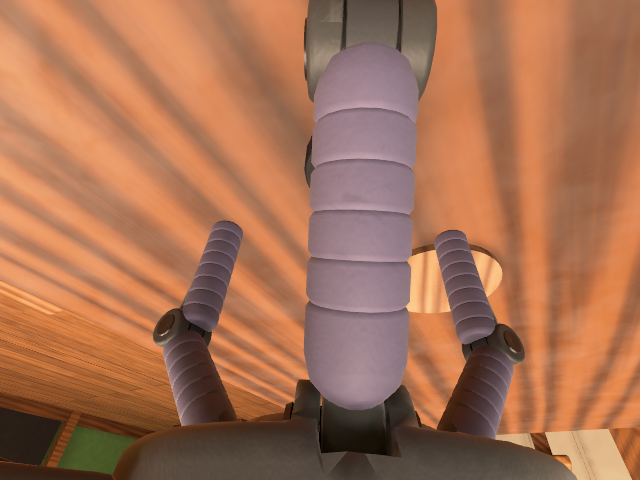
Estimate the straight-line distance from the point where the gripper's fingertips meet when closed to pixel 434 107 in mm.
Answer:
81

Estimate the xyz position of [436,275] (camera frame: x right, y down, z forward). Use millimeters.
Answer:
(97, 29, 274)

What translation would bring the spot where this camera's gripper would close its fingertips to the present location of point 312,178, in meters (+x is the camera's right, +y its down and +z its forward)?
(-0.009, 0.014, -0.086)

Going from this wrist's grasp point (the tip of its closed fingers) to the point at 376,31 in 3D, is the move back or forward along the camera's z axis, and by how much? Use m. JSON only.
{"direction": "back", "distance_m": 0.089}

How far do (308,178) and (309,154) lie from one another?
0.012 m

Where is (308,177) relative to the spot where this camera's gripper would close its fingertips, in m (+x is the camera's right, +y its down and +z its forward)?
(-0.013, -0.005, 0.015)

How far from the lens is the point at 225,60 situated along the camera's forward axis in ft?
0.518

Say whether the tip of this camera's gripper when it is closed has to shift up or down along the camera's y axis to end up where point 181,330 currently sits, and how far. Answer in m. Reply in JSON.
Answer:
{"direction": "down", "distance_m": 0.054}

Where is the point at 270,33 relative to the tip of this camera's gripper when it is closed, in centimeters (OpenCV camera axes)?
(-3.1, -7.0, 2.0)

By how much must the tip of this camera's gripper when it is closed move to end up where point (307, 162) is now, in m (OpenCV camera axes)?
(-0.014, -0.010, 0.009)

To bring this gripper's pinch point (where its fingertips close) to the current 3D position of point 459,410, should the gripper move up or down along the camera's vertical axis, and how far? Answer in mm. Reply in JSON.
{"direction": "down", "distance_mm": 69}

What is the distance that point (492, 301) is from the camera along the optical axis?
312mm

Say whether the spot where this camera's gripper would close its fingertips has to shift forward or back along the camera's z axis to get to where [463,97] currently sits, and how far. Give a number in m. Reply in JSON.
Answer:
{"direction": "forward", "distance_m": 0.038}

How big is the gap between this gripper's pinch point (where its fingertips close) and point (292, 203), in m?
0.102

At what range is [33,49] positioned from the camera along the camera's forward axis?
15.8cm

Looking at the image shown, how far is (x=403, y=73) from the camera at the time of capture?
0.129 ft

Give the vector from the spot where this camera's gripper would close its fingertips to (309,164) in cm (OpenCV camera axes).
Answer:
(-1.3, -0.9, 1.0)

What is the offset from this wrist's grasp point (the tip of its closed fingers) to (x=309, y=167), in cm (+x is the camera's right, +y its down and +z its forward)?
(-1.3, -0.8, 1.1)
